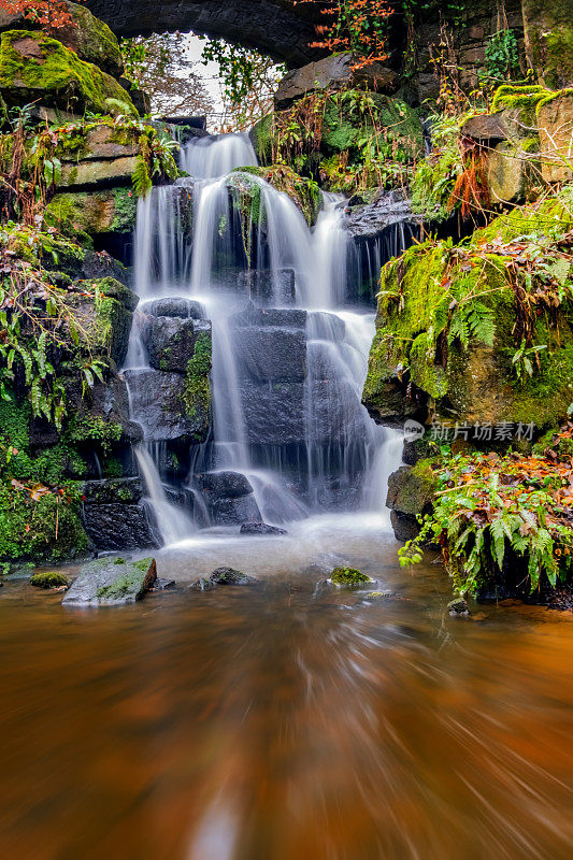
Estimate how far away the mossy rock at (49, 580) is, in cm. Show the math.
Edges: (30, 583), (67, 577)
Real span ≈ 33.7 cm
Span in the image = √((67 − 30)² + (583 − 577)²) = 37 px
Focal length ≈ 490 px
Distance from the camera = focal length × real span / span in the image = 490 × 33.7 / 37 = 446.3 cm
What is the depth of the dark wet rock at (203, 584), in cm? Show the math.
Edges: (191, 589), (213, 581)
Real span ≈ 20.2 cm
Span in the image = √((213 − 191)² + (589 − 581)²) = 23 px
Distance from the camera = focal length × real span / span in the image = 490 × 20.2 / 23 = 430.3 cm
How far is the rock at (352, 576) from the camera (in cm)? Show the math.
Edges: (328, 579), (372, 579)
Real span ≈ 38.1 cm
Span in the image = 372 − 328 = 44 px
Distance from the camera = focal length × real span / span in the image = 490 × 38.1 / 44 = 424.3 cm
